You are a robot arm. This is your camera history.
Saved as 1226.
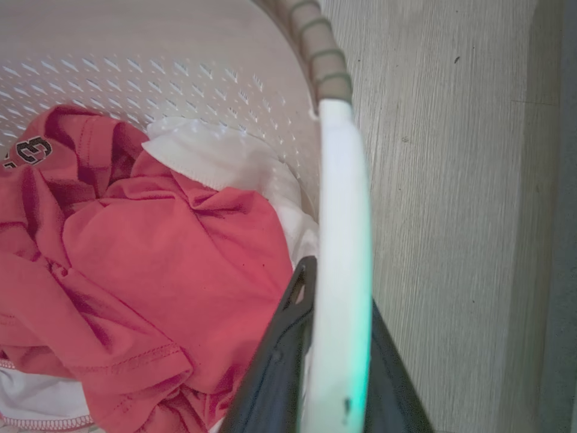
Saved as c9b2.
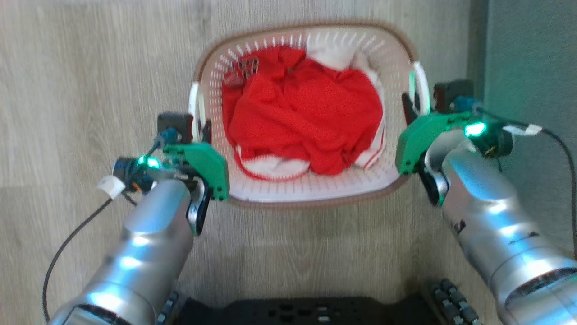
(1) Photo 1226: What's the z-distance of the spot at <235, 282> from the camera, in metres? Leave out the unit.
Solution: 0.175
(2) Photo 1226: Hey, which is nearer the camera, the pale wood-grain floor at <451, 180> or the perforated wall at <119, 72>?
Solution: perforated wall
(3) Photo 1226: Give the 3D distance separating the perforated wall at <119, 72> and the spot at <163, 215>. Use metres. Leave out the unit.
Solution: 0.083
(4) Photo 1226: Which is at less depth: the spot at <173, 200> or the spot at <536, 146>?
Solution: spot at <173, 200>
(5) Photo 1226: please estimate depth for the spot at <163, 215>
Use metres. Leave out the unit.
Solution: 0.191
